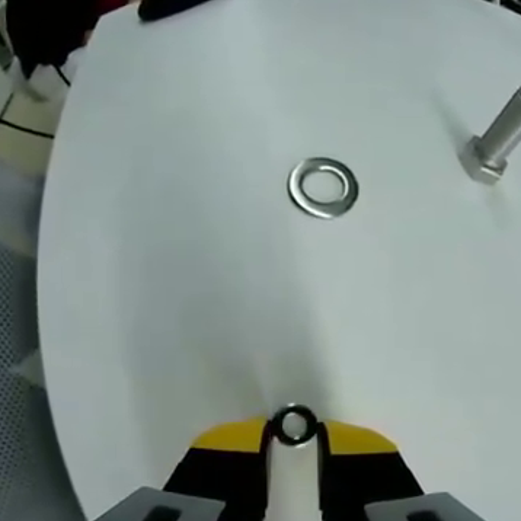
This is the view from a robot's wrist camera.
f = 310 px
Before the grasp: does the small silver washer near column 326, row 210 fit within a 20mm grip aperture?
No
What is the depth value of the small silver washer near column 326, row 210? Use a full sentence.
The estimated depth of the small silver washer near column 326, row 210 from the camera is 14.6cm.
